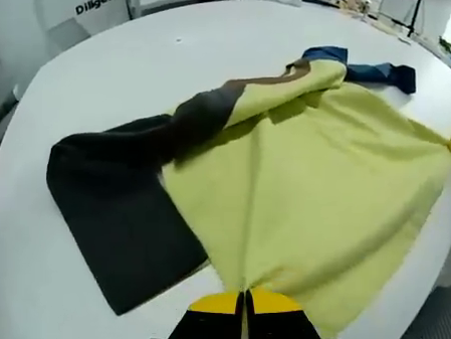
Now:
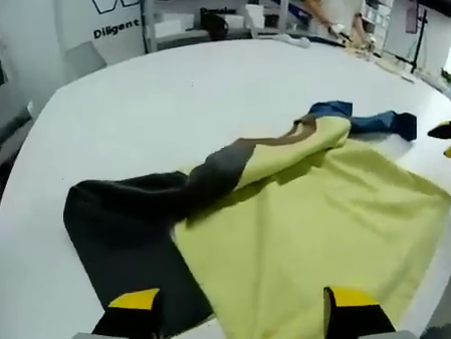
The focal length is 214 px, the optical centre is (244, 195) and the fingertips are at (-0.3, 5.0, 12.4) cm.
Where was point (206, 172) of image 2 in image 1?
[194, 110]
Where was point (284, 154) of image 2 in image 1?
[277, 92]
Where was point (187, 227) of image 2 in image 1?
[176, 169]
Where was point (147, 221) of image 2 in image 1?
[132, 166]
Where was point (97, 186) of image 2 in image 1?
[80, 138]
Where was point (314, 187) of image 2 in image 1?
[311, 126]
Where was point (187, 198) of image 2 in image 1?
[173, 137]
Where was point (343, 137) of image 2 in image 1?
[338, 79]
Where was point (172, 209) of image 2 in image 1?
[158, 150]
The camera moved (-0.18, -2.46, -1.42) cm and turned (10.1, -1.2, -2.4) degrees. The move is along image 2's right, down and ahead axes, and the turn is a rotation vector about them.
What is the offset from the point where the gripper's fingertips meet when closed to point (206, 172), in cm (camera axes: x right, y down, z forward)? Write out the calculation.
Same point in image 1: (194, 110)
Lens distortion: too large to triangulate
Estimated depth ≈ 19.8 cm
Right of the camera = (x − centre x) × depth / focal length = (206 − 244) × 19.8 / 214 = -3.5 cm
Down from the camera = (y − centre y) × depth / focal length = (172 − 195) × 19.8 / 214 = -2.1 cm
Offset = (right, down, depth) − fingertips = (-3.5, -2.1, 19.8) − (-0.3, 5.0, 12.4) = (-3.2, -7.1, 7.4) cm
Would the fingertips close on that exact spot? no
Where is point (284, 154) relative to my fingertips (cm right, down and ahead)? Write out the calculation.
Same point in image 1: (277, 92)
Lens distortion: too large to triangulate
Estimated depth ≈ 24.0 cm
Right of the camera ≈ 4.7 cm
Down from the camera ≈ -4.8 cm
Offset = (right, down, depth) − fingertips = (4.7, -4.8, 24.0) − (-0.3, 5.0, 12.4) = (5.0, -9.8, 11.6) cm
Would the fingertips close on that exact spot? no
